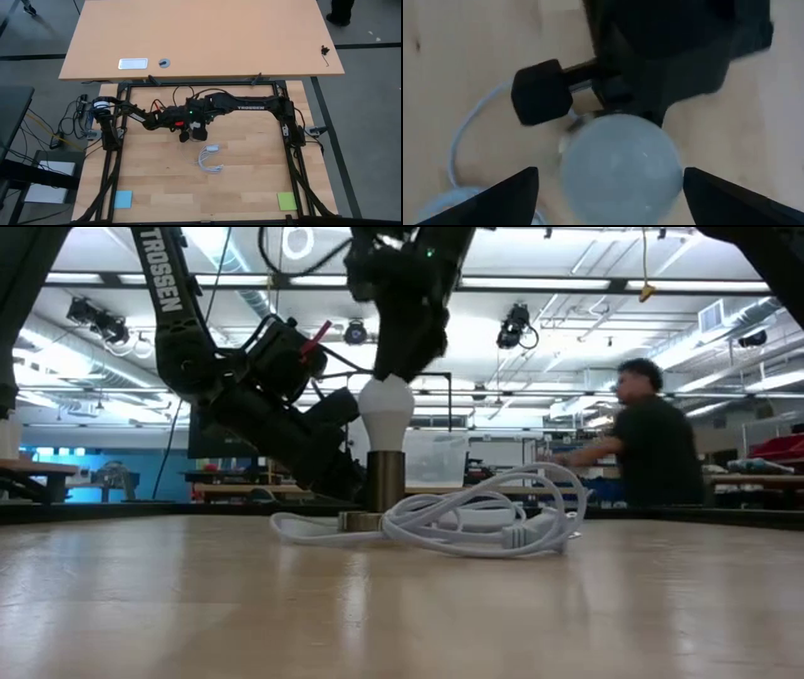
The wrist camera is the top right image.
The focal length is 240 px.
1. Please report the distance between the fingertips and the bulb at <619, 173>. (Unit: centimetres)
0.5
